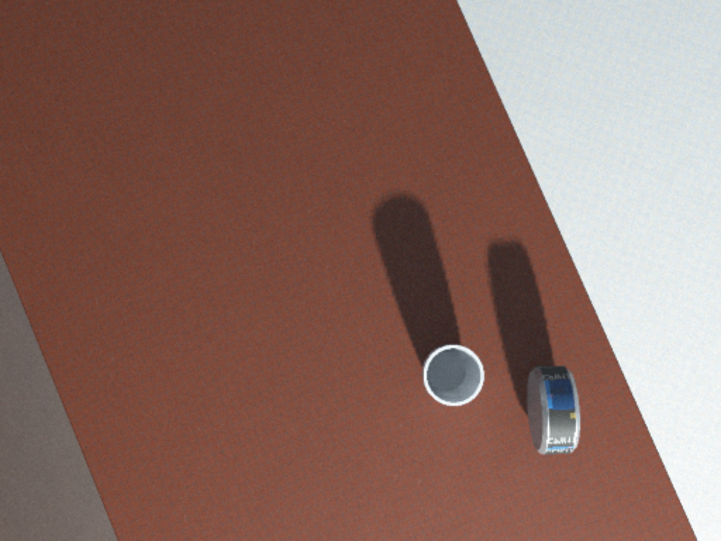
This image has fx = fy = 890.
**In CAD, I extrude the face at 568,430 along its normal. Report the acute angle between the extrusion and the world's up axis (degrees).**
23

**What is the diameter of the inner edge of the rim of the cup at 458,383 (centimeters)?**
5.1

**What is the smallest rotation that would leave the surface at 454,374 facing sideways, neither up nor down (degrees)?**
90

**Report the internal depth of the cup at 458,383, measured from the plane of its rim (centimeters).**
7.3

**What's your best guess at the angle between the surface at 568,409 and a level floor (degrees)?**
6

